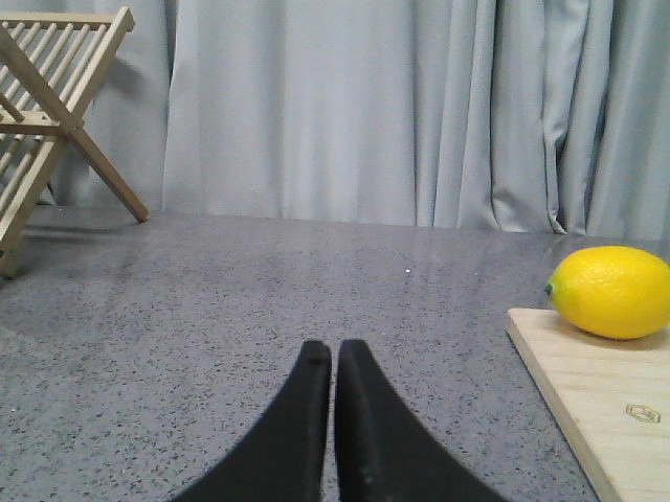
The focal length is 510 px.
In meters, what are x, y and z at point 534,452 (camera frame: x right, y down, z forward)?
(0.106, 0.118, 0.277)

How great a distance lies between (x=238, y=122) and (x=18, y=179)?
0.29 metres

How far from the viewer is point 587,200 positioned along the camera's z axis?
28.30 inches

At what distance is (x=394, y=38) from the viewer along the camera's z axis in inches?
26.81

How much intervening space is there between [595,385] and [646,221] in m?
0.52

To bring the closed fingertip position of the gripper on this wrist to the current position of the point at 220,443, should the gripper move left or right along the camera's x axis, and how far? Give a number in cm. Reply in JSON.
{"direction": "left", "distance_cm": 6.1}

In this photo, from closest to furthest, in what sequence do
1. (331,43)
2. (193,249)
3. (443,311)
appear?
(443,311), (193,249), (331,43)

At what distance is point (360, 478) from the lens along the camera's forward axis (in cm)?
6.9

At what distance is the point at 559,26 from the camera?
0.65m

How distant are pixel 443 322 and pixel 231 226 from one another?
1.209 ft

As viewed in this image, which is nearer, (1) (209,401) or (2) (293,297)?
(1) (209,401)

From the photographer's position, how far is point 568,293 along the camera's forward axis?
35.5 cm

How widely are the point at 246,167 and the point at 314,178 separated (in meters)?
0.10

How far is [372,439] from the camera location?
0.07 m

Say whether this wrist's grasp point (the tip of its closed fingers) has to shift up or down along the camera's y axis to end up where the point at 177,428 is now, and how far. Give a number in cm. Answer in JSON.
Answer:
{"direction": "down", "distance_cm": 7.6}

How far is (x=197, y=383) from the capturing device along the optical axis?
0.33m

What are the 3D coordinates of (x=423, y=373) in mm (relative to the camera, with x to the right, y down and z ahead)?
(59, 97, 350)

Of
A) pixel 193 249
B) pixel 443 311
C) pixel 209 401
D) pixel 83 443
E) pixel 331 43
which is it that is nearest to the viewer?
pixel 83 443

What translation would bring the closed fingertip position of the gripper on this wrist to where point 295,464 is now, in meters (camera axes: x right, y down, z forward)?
(-0.005, -0.002, -0.048)

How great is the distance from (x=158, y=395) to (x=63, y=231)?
0.42 meters

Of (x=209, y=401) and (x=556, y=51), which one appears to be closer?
(x=209, y=401)

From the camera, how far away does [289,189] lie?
2.513 ft

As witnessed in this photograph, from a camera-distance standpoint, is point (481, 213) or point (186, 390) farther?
point (481, 213)

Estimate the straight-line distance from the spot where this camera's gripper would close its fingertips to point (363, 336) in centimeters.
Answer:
29.1

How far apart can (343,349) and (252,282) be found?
0.41 m

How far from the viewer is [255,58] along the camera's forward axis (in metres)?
0.70

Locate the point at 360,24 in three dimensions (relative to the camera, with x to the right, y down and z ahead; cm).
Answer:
(3.3, -26.8, 67.8)
